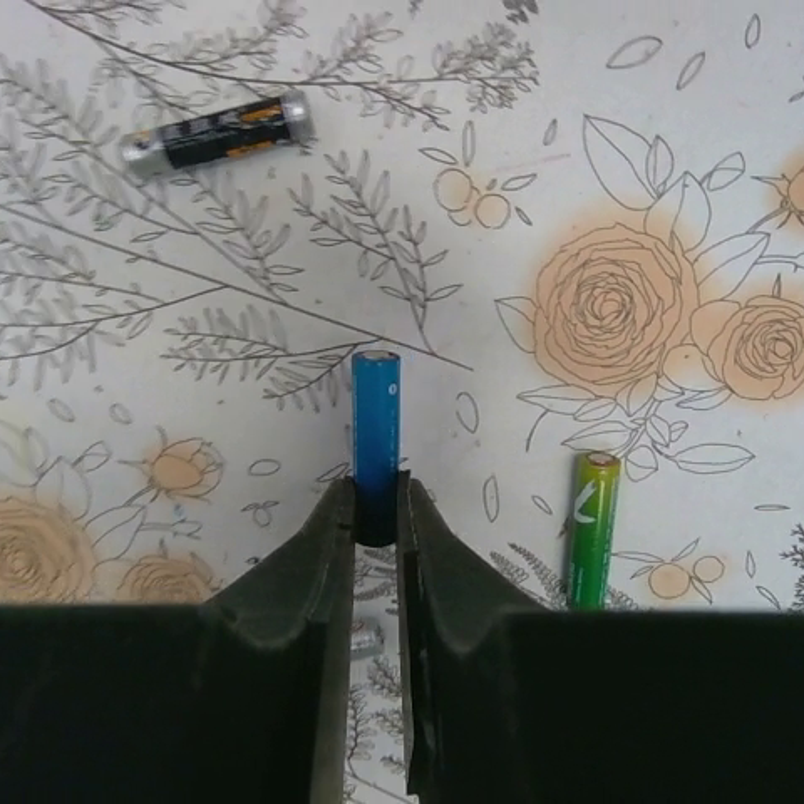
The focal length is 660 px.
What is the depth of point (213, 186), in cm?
15.6
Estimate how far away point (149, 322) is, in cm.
16.4
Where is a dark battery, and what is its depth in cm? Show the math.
Location: (273, 121)
Opposite edges: (123, 154), (308, 114)
Span in pixels = sqrt((308 - 123)^2 + (154 - 114)^2) = 189 px
Physical span ≈ 4.2 cm
Depth = focal length * physical span / span in pixels = 660 * 4.2 / 189 = 14.7 cm
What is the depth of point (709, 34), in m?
0.15
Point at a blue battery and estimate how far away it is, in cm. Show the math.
Location: (377, 389)
Opposite edges: (376, 350), (376, 545)
Span in pixels = 545 - 350 = 195 px
Physical span ≈ 4.3 cm
Depth = focal length * physical span / span in pixels = 660 * 4.3 / 195 = 14.6 cm
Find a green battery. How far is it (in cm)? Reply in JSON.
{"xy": [597, 468], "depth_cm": 16.2}
